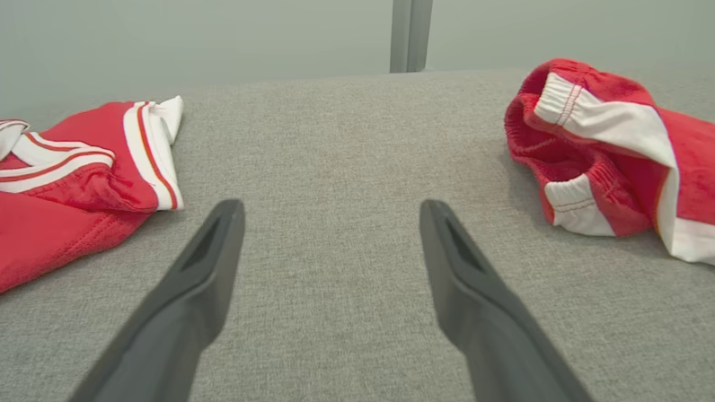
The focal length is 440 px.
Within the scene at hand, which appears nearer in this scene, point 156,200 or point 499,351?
point 499,351

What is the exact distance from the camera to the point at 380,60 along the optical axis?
0.789m

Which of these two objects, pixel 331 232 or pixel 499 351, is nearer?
pixel 499 351

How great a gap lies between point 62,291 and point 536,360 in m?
0.241

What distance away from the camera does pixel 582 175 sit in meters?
0.237

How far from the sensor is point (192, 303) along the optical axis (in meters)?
0.075

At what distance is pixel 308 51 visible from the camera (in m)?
0.756

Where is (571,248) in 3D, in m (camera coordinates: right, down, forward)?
(0.119, 0.026, 0.254)

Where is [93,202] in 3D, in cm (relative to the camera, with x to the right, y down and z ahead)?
(-15.0, 0.1, 23.6)

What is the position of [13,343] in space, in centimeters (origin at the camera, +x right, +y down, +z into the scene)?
(-16.8, 7.0, 19.8)

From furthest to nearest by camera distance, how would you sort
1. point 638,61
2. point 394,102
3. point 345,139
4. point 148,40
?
point 638,61
point 148,40
point 394,102
point 345,139

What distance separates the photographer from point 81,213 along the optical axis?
0.236m

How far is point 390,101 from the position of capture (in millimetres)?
403

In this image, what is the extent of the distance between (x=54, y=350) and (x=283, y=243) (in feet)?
0.410

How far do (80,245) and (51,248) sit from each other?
0.047ft

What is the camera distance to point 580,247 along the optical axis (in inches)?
10.02

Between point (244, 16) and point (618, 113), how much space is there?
2.063ft

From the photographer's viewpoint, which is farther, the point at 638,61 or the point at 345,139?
the point at 638,61

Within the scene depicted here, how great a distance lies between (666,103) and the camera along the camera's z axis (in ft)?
1.320

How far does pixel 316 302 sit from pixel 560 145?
0.165 m

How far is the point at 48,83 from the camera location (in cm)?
70.9

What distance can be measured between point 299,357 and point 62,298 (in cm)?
13.2

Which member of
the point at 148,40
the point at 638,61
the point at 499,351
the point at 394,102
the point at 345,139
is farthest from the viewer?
the point at 638,61
